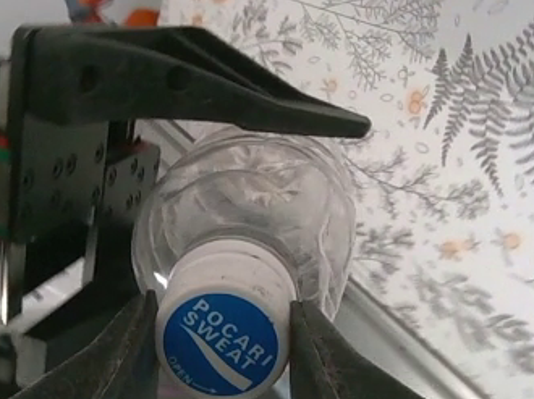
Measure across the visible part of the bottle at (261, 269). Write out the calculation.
True size ~ 6.5 cm
Opposite edges: (132, 253), (346, 281)
Size in pixels = sqrt((346 - 132)**2 + (281 - 253)**2) = 216 px
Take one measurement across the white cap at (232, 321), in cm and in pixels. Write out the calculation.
True size ~ 2.7 cm
Opposite edges: (159, 313), (288, 328)
Size in pixels = sqrt((288 - 159)**2 + (328 - 313)**2) = 130 px
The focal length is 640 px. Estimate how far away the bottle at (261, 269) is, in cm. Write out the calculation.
Depth = focal length * true size / size in pixels = 640 * 6.5 / 216 = 19.3 cm
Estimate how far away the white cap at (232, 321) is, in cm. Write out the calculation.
Depth = focal length * true size / size in pixels = 640 * 2.7 / 130 = 13.3 cm
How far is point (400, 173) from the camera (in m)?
0.419
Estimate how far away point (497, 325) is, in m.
0.367
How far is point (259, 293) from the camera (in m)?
0.132
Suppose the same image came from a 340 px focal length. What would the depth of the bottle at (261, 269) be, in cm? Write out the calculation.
Depth = focal length * true size / size in pixels = 340 * 6.5 / 216 = 10.2 cm
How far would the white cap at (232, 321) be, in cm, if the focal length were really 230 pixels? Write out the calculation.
Depth = focal length * true size / size in pixels = 230 * 2.7 / 130 = 4.8 cm
